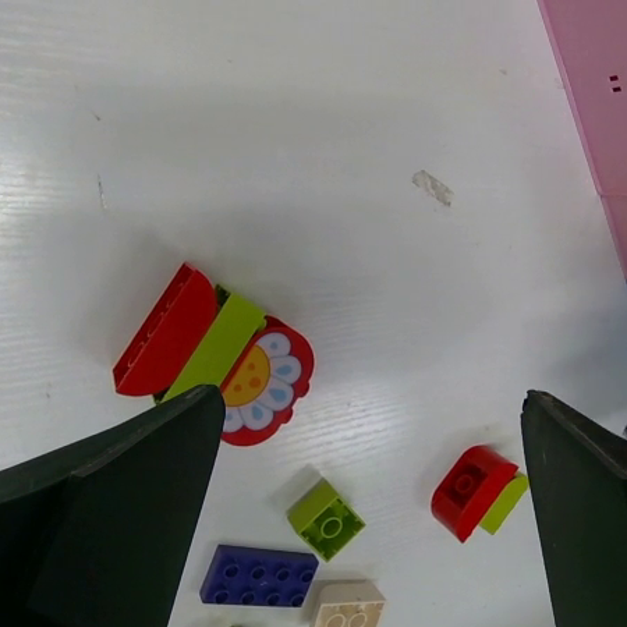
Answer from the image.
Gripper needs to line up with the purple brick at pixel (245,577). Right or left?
left
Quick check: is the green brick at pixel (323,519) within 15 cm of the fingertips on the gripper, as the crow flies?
no
